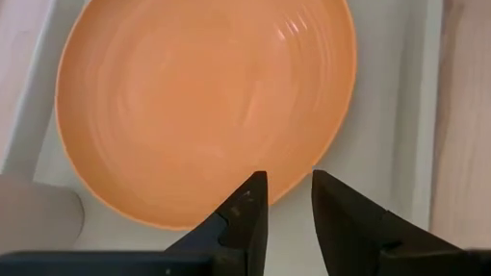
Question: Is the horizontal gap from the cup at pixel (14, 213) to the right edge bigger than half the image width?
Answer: yes

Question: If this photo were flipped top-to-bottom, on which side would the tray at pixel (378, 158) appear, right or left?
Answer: right

